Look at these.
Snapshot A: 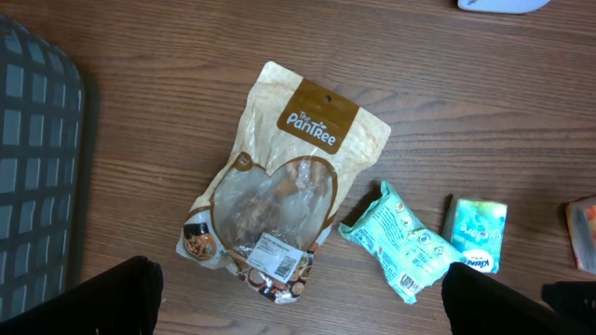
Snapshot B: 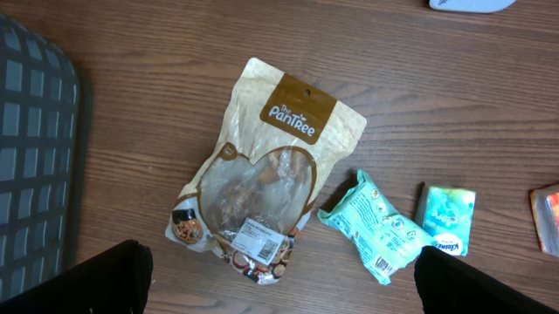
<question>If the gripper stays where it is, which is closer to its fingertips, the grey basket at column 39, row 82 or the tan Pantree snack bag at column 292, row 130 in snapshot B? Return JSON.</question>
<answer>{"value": "tan Pantree snack bag"}</answer>
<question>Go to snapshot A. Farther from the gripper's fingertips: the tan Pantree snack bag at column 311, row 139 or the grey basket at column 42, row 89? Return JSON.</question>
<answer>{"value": "grey basket"}</answer>
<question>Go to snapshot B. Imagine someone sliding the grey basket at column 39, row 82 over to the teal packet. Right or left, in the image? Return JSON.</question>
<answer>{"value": "right"}</answer>
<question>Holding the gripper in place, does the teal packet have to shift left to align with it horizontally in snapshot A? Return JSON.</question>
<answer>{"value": true}</answer>
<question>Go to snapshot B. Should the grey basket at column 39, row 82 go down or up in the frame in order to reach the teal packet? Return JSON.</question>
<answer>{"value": "down"}</answer>
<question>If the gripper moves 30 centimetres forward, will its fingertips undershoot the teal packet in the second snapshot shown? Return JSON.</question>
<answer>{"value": false}</answer>
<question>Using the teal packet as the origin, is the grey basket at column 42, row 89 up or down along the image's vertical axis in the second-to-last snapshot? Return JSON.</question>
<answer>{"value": "up"}</answer>
